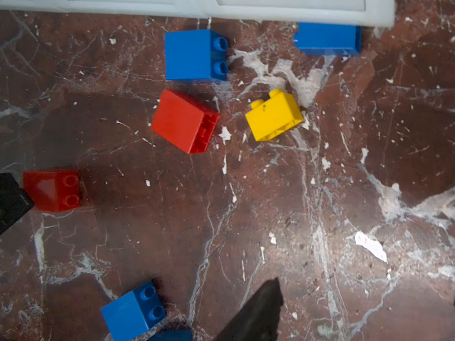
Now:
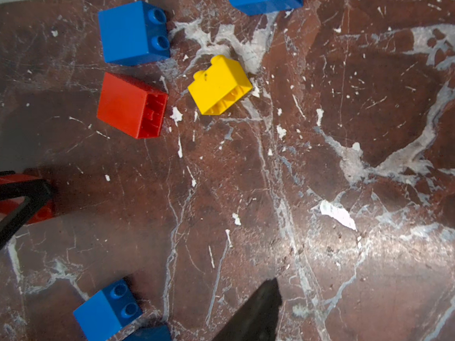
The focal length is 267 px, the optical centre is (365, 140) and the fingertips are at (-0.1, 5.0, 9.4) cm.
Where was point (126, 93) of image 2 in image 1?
[184, 111]
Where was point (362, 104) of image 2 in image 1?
[405, 149]
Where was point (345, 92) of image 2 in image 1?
[390, 136]
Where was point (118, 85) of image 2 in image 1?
[177, 103]
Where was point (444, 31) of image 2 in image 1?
out of view
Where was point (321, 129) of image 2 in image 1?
[364, 167]
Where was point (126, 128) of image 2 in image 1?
[178, 143]
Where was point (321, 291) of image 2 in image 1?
[347, 315]
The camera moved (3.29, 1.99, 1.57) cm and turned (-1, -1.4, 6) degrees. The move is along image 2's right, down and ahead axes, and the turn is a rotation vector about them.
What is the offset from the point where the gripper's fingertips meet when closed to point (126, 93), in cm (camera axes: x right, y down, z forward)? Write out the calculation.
Same point in image 1: (184, 111)
Lens distortion: small
Corrected for the turn = (184, 111) rotated by (1, 1.4, -6) degrees = (191, 125)
Parallax in x = 191 - 126 = 65 px
Pixels from centre = 191 - 365 = -174 px
Depth = (focal length × move right - pixels from centre × move ahead) / parallax = (267 × 3.29 - (-174) × 1.57) / 65 = (878.43 - (-273.18)) / 65 = 1151.61 / 65 = 17.7 cm
Right of the camera = (x - centre x) × depth / focal length = (126 - 365) × 17.7 / 267 = -15.8 cm
Down from the camera = (y - centre y) × depth / focal length = (93 - 140) × 17.7 / 267 = -3.1 cm
Offset = (right, down, depth) - fingertips = (-15.8, -3.1, 17.7) - (-0.1, 5.0, 9.4) = (-15.7, -8.1, 8.3) cm
Would closing now pinch that exact spot? no
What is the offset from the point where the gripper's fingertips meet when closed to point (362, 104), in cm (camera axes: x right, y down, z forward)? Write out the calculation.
Same point in image 1: (405, 149)
Lens distortion: small
Corrected for the turn = (405, 149) rotated by (1, 1.4, -6) degrees = (412, 140)
Parallax in x = 412 - 362 = 50 px
Pixels from centre = 412 - 365 = 47 px
Depth = (focal length × move right - pixels from centre × move ahead) / parallax = (267 × 3.29 - 47 × 1.57) / 50 = (878.43 - 73.79) / 50 = 804.64 / 50 = 16.1 cm
Right of the camera ≈ -0.2 cm
Down from the camera ≈ -2.0 cm
Offset = (right, down, depth) - fingertips = (-0.2, -2.0, 16.1) - (-0.1, 5.0, 9.4) = (-0.1, -7.0, 6.7) cm
Would closing now pinch that exact spot? no
